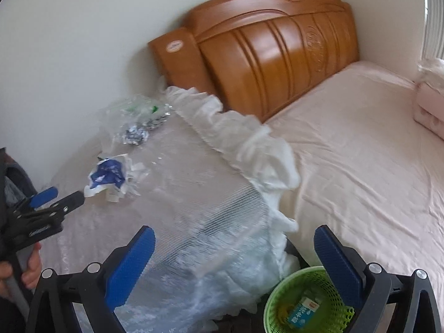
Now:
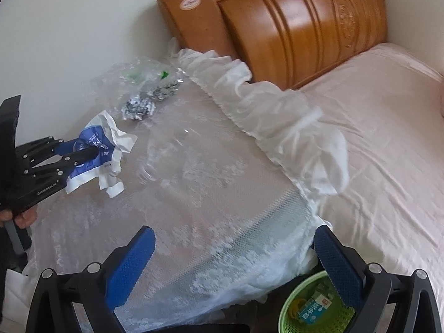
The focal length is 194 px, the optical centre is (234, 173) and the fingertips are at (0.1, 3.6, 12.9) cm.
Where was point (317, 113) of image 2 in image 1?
[266, 129]
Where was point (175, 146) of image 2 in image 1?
[163, 163]
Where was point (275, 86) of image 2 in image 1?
[238, 114]
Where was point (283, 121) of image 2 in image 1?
[241, 138]
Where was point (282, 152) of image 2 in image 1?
[240, 160]
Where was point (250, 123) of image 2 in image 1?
[218, 142]
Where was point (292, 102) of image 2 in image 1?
[249, 124]
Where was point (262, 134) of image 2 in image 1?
[226, 150]
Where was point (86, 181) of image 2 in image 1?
[98, 192]
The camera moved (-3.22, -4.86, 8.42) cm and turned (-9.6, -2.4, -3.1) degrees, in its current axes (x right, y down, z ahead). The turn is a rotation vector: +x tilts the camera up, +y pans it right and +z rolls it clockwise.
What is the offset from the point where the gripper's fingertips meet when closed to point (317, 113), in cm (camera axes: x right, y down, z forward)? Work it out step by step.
Same point in image 1: (266, 129)
Lens distortion: too large to triangulate
Depth: about 22.4 cm
Right of the camera: about 10.7 cm
Down from the camera: about -7.7 cm
Offset = (right, down, depth) - fingertips = (10.7, -7.7, 22.4) - (0.1, 3.6, 12.9) = (10.6, -11.3, 9.5) cm
Between the fingers? no
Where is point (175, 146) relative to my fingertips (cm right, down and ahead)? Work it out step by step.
Same point in image 1: (163, 163)
Lens distortion: small
With the camera's turn undone = (163, 163) rotated by (9.6, 2.4, 3.1) degrees = (172, 127)
Disparity in y = 127 - 146 = -19 px
Pixels from centre = 127 - 173 = -46 px
Depth = (focal length * move down - pixels from centre * move ahead) / disparity = (194 * (-4.86) - (-46) * 8.42) / (-19) = (-942.84 - (-387.32)) / (-19) = -555.52 / (-19) = 29.2 cm
Right of the camera: about -9.3 cm
Down from the camera: about -4.2 cm
Offset = (right, down, depth) - fingertips = (-9.3, -4.2, 29.2) - (0.1, 3.6, 12.9) = (-9.4, -7.8, 16.3) cm
Between the fingers? no
